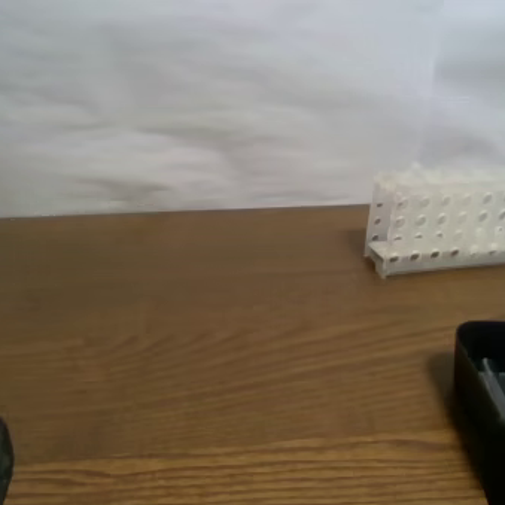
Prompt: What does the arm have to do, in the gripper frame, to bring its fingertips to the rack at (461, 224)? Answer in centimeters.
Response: right: 19.0 cm, then down: 9.8 cm, then forward: 38.4 cm

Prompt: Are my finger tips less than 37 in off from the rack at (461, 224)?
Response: yep

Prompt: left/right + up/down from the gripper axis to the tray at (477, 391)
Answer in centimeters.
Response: right: 13.5 cm, then down: 12.6 cm

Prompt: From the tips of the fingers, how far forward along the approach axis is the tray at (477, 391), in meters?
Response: 0.171 m

